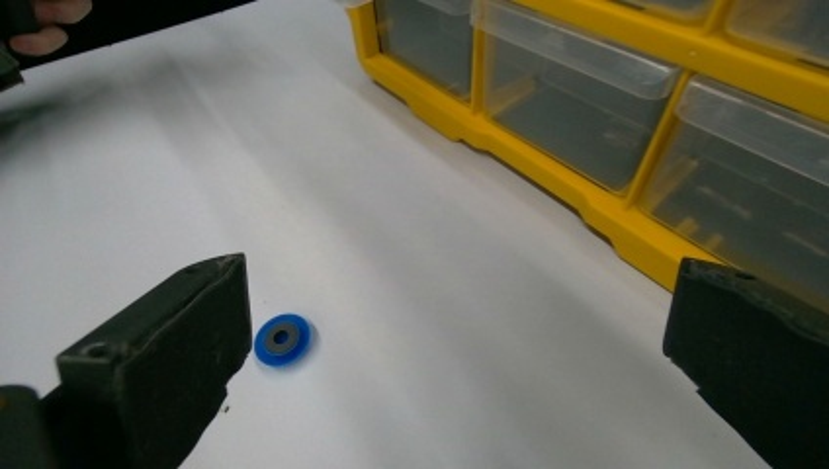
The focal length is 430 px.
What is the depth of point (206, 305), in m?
0.07
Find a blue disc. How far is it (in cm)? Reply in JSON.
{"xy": [284, 337], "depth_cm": 22.3}
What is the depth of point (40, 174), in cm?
32.4
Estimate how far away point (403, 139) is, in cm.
32.5
